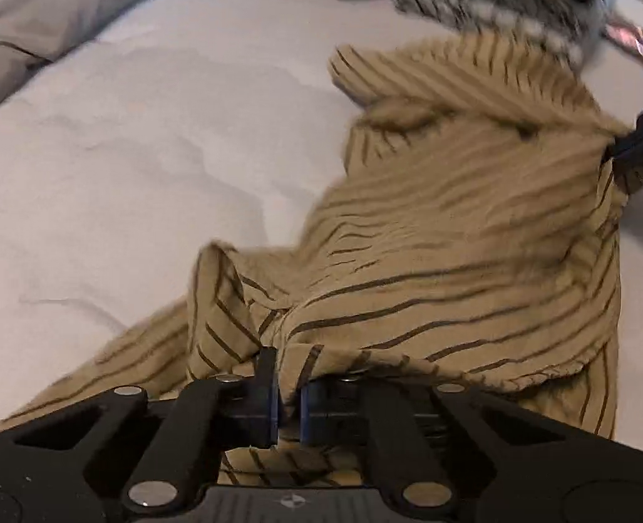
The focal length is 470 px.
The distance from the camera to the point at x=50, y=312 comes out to 29.1cm.
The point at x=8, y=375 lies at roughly 26.5cm from the camera.
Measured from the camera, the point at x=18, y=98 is 46.7cm away.
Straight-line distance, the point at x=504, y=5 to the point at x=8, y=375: 51.7cm.
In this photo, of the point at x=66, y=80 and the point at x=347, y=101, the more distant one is the point at x=66, y=80.
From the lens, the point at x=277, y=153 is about 35.5cm away.
